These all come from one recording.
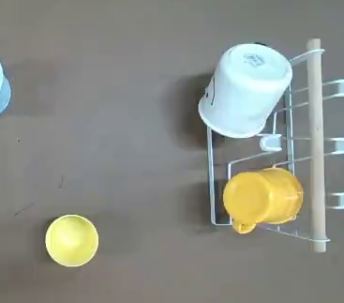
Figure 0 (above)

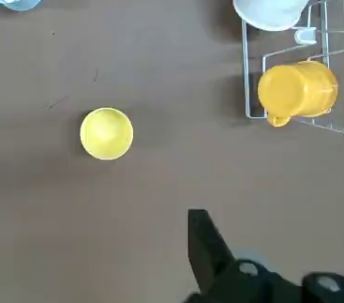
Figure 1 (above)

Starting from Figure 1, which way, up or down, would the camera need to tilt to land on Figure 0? up
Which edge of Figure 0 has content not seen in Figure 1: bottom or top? top
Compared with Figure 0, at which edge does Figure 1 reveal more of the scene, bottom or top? bottom
